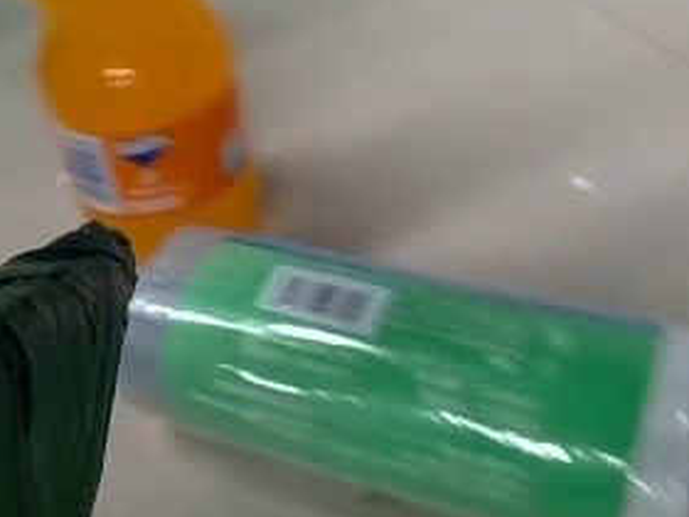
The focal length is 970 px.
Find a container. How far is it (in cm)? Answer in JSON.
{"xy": [554, 427], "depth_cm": 20.9}
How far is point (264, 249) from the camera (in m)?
0.25
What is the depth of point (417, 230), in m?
0.32
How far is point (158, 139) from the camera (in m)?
0.28
